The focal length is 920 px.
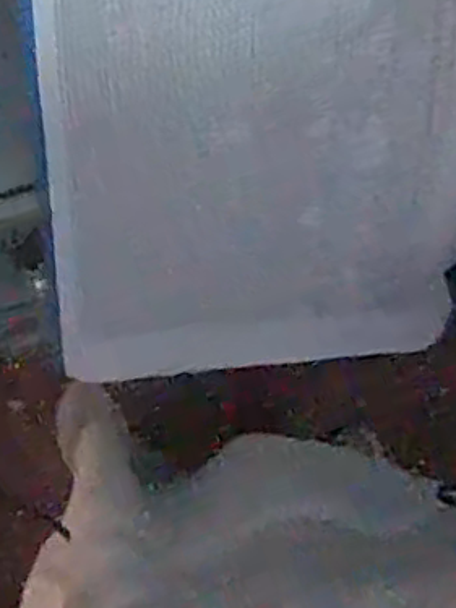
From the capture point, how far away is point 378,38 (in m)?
0.398

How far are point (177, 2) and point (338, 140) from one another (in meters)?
0.104

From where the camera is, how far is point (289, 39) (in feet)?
1.296

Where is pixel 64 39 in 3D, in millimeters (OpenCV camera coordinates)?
(-69, -111, 373)

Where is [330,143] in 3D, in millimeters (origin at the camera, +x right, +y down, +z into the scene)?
(48, -76, 431)

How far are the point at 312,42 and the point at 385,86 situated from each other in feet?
0.135

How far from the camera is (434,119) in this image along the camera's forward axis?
424mm

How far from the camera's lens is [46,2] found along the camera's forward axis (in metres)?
0.360

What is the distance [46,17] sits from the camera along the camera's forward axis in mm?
364

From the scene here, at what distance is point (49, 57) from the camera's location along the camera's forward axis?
1.230ft

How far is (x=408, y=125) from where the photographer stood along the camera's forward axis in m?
0.426

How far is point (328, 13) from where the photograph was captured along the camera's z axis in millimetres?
388

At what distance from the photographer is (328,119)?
0.423 m

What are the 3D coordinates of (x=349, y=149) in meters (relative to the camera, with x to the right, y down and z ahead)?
(0.058, -0.073, 0.433)

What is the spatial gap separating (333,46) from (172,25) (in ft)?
0.237
